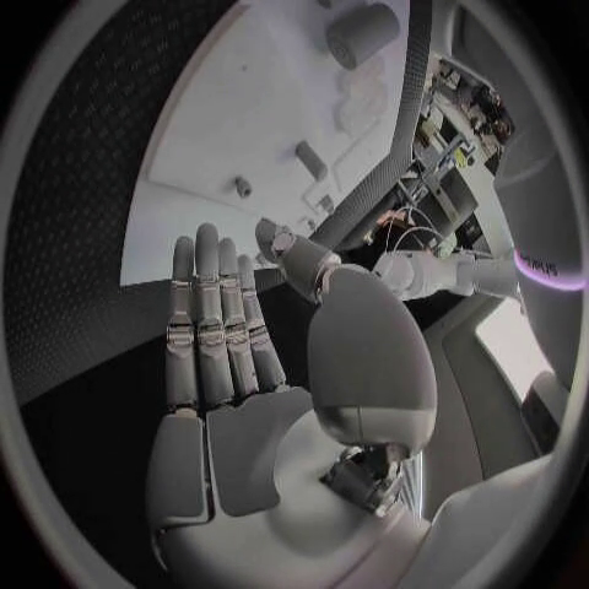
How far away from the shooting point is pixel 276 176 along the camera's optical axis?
171 millimetres

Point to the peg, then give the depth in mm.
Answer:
(311, 158), 144 mm

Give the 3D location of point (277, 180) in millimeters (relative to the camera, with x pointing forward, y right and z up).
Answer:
(179, -15, 107)

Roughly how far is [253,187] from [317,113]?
95 millimetres

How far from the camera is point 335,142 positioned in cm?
19.1

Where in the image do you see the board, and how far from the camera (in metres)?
(270,111), 0.105 metres

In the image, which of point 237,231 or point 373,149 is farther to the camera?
point 373,149

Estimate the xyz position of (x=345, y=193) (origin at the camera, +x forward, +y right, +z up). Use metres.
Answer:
(0.360, 0.134, 0.194)

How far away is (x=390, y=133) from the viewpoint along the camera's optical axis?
0.245 meters

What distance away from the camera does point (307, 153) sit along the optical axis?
0.473 feet

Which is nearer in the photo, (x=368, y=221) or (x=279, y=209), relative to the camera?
(x=279, y=209)

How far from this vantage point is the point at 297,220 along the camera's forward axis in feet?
1.019

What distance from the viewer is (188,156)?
0.303ft

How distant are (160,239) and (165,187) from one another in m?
0.052

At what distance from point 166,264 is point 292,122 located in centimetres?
18.4

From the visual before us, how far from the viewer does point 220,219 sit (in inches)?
6.67

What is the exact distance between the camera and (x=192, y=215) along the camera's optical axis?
0.459ft

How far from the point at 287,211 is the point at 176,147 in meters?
0.197

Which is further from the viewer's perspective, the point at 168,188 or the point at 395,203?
the point at 395,203
